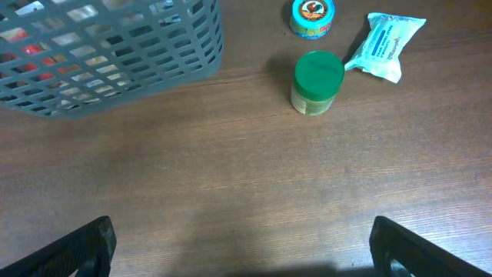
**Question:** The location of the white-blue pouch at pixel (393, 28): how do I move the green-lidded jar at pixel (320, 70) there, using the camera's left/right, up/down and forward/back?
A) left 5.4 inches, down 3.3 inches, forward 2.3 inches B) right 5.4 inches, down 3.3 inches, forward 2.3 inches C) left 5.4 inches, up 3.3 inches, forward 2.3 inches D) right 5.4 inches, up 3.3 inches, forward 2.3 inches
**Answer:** D

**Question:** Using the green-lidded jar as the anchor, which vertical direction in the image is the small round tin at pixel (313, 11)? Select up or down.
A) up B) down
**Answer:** A

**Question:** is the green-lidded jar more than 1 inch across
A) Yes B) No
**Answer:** A

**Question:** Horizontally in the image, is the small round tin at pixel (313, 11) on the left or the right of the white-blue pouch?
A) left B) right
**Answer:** A

